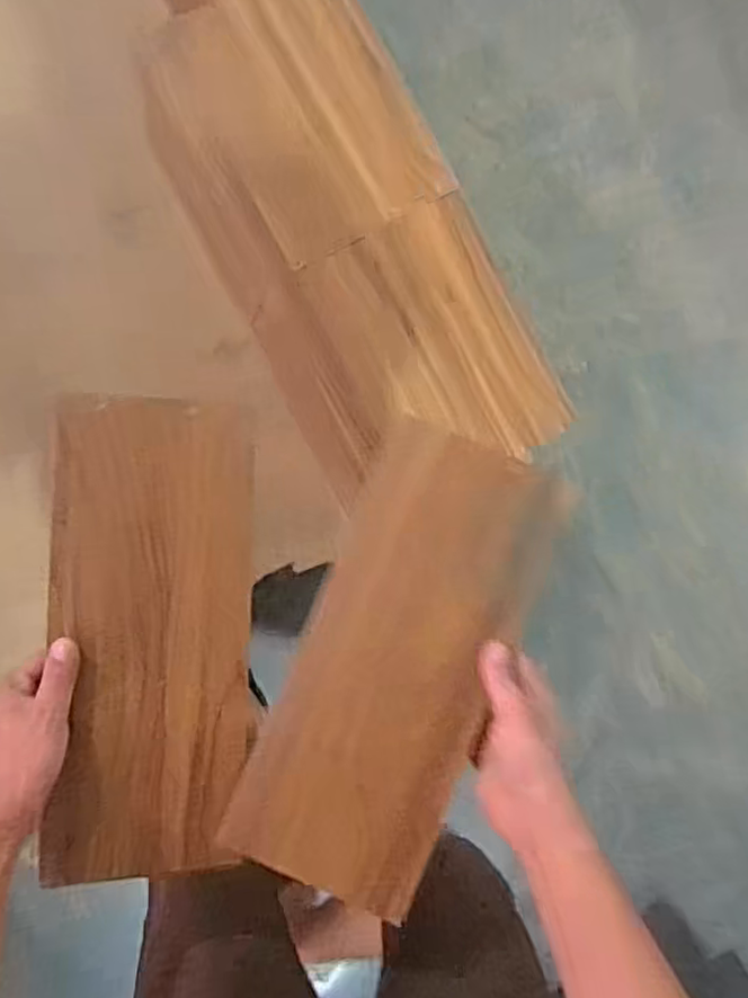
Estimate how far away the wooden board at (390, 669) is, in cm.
51.8
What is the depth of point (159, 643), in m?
0.50
